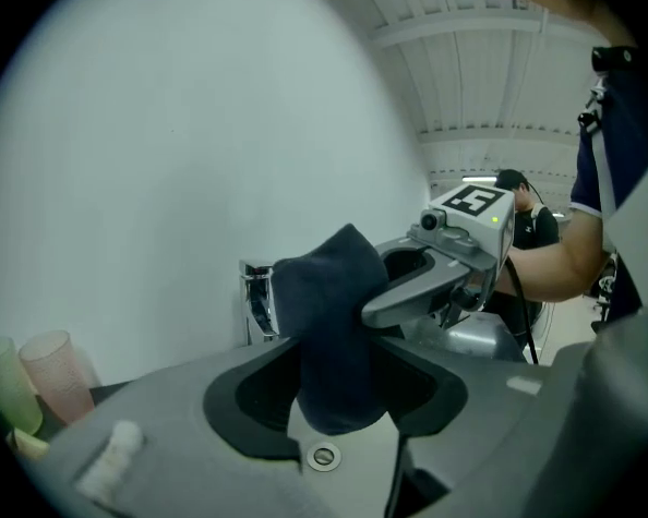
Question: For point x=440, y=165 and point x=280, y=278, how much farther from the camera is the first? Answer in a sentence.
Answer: The difference in camera distance, point x=440, y=165 minus point x=280, y=278, is 270.2 centimetres.

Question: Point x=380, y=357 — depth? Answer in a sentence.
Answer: From where the picture was taken, point x=380, y=357 is about 7.6 centimetres away.

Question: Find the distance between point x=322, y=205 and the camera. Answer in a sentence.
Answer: The depth of point x=322, y=205 is 45.2 centimetres.

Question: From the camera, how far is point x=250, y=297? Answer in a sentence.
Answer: The camera sees point x=250, y=297 at a depth of 22.6 centimetres.

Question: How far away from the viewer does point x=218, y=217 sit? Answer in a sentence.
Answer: Point x=218, y=217 lies at roughly 24.9 centimetres from the camera.

